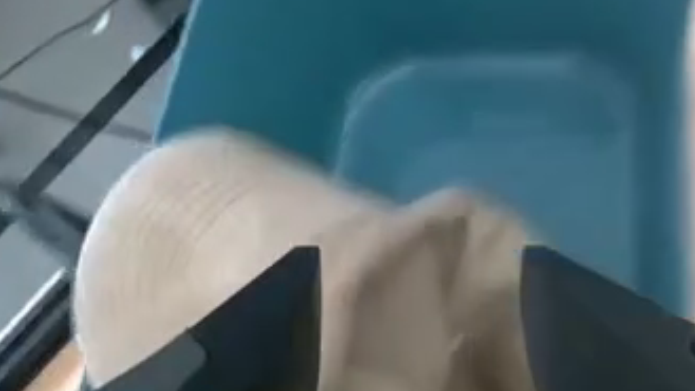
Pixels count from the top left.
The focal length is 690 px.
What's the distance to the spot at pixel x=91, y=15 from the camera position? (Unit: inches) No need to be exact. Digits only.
66

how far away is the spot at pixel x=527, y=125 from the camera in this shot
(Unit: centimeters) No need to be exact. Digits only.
32

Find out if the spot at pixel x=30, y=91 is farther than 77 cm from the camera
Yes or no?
Yes.

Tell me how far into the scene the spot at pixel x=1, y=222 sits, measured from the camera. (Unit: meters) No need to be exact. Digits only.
1.58

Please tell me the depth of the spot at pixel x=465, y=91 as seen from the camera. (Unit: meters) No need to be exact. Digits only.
0.34

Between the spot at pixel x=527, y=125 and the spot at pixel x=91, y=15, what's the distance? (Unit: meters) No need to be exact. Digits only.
1.57

